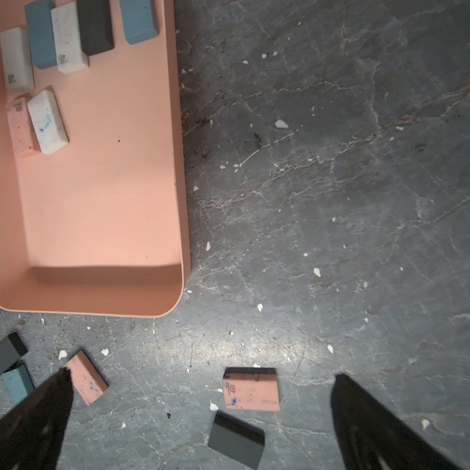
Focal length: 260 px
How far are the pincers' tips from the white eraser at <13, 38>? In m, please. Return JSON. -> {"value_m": 0.307}
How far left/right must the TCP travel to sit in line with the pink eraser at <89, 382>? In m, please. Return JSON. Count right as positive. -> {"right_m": -0.114}
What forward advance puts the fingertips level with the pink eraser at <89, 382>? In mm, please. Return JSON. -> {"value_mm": 106}
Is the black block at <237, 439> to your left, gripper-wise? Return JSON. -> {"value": false}
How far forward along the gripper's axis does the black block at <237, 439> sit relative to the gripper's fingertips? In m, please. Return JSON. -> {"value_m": 0.065}
